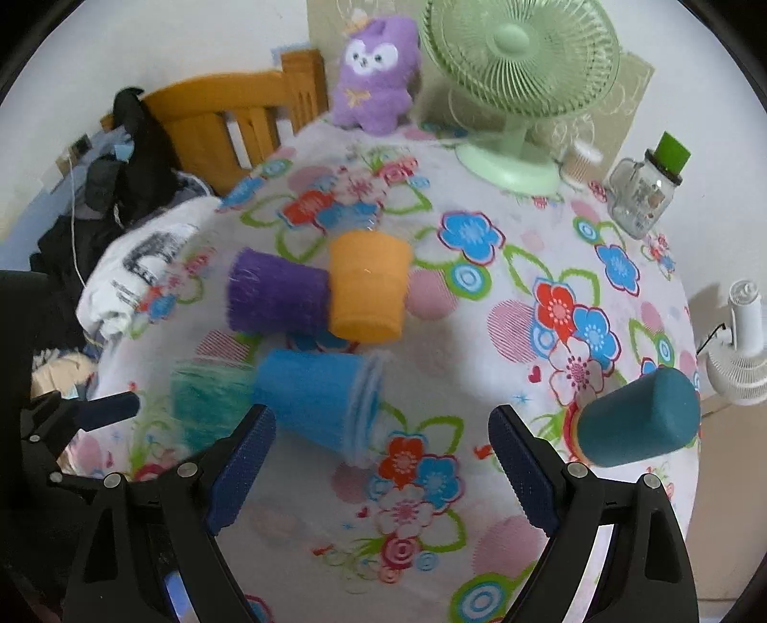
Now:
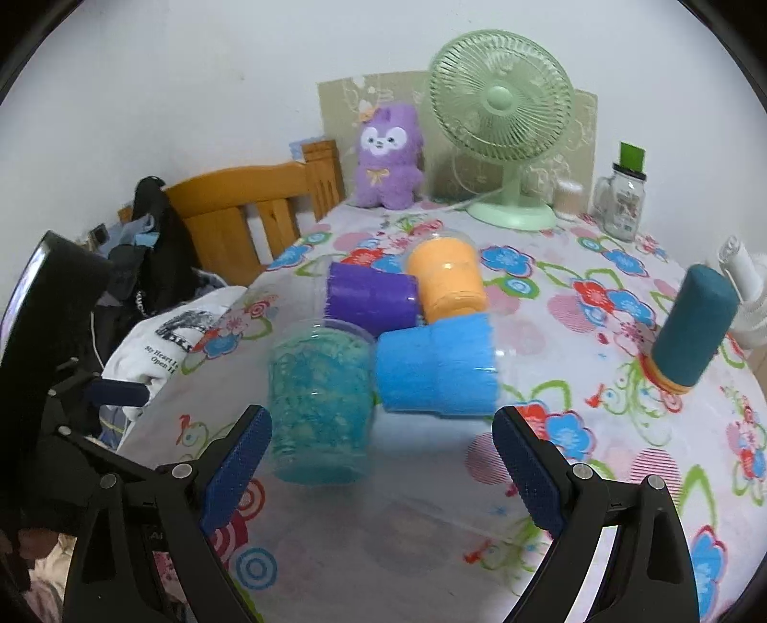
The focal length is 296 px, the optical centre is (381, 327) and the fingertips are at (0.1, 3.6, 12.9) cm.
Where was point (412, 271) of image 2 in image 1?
[330, 262]
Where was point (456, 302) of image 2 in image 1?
[356, 321]
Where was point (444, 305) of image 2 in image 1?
[344, 323]
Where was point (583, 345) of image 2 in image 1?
[507, 379]
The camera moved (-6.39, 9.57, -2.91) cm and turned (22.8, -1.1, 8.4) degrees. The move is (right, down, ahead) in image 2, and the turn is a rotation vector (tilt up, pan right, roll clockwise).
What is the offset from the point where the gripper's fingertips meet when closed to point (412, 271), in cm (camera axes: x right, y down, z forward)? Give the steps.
Match in image 1: (330, 262)
Lens distortion: small
With the camera's turn undone = (330, 262) rotated by (-22.8, 1.1, -8.4) degrees = (336, 389)
Parallax in y = 389 - 271 = 118 px
Pixels from centre = 389 - 327 = 62 px
Depth = (focal length · move down - pixels from centre · move ahead) / parallax = (296 · 9.57 - 62 · (-2.91)) / 118 = (2832.72 - (-180.42)) / 118 = 3013.14 / 118 = 25.5 cm
Right of the camera = (x - centre x) · depth / focal length = (412 - 381) · 25.5 / 296 = 2.7 cm
Down from the camera = (y - centre y) · depth / focal length = (271 - 327) · 25.5 / 296 = -4.8 cm
From the fingertips = (right, down, depth) - fingertips = (2.7, -4.8, 25.5) - (0.1, 3.6, 12.9) = (2.6, -8.4, 12.6) cm
Would closing now pinch that exact spot? no
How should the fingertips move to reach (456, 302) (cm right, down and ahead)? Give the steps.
Match in image 1: (356, 321)
Lens distortion: small
With the camera's turn undone = (356, 321) rotated by (-22.8, 1.1, -8.4) degrees = (369, 448)
Parallax in y = 448 - 302 = 146 px
Pixels from centre = 448 - 327 = 121 px
Depth = (focal length · move down - pixels from centre · move ahead) / parallax = (296 · 9.57 - 121 · (-2.91)) / 146 = (2832.72 - (-352.11)) / 146 = 3184.83 / 146 = 21.8 cm
Right of the camera = (x - centre x) · depth / focal length = (456 - 381) · 21.8 / 296 = 5.5 cm
Down from the camera = (y - centre y) · depth / focal length = (302 - 327) · 21.8 / 296 = -1.8 cm
From the fingertips = (right, down, depth) - fingertips = (5.5, -1.8, 21.8) - (0.1, 3.6, 12.9) = (5.4, -5.4, 8.9) cm
Would closing now pinch that exact spot? no
